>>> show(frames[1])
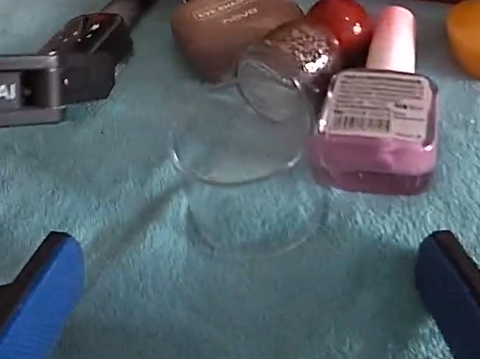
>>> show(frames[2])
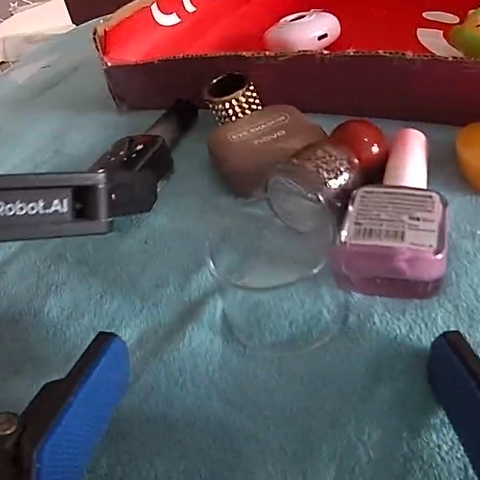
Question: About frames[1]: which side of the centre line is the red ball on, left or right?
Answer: Right

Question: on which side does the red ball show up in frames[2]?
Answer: Right

